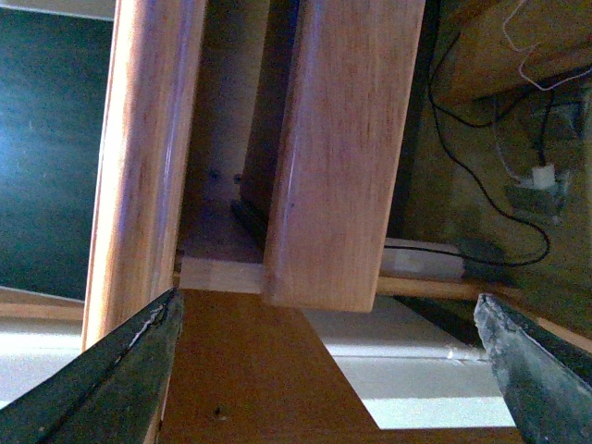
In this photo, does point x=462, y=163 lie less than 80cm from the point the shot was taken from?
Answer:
No.
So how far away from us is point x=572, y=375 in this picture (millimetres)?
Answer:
70mm.
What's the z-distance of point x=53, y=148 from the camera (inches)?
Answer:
14.7in.
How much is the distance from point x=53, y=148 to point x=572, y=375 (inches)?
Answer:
17.3in.
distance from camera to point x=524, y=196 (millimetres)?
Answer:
799mm.
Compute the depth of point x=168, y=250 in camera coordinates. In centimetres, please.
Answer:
13.0cm.
